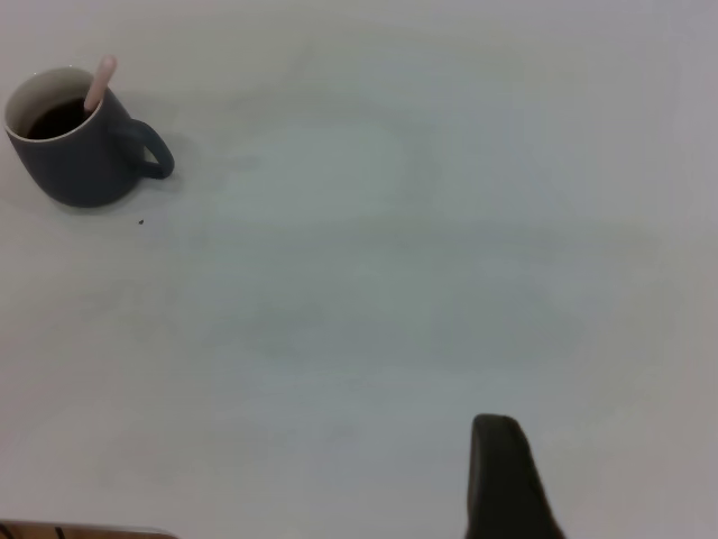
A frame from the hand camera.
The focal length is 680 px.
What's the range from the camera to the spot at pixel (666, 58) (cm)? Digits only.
65.4

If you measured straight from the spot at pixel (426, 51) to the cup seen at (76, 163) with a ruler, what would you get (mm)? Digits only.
344

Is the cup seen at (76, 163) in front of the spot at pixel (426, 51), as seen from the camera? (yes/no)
Yes

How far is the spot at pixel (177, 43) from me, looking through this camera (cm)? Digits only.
69.1

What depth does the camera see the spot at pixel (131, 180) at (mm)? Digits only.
594

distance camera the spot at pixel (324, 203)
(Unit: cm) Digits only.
58.6

